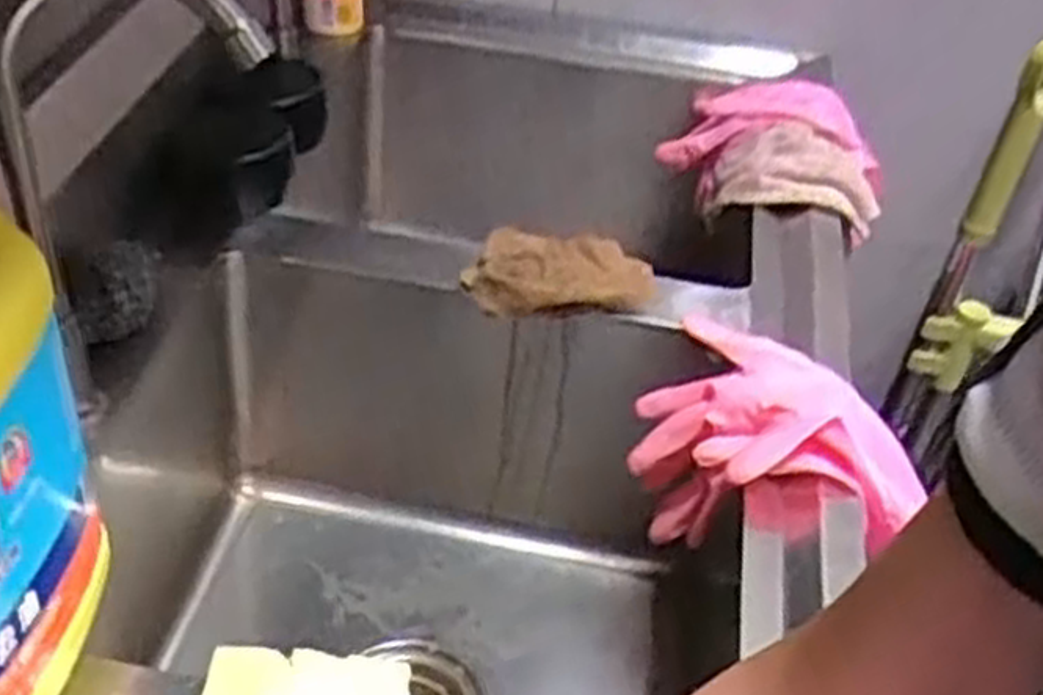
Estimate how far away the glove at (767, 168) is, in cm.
114.7
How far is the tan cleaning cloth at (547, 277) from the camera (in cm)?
91.6
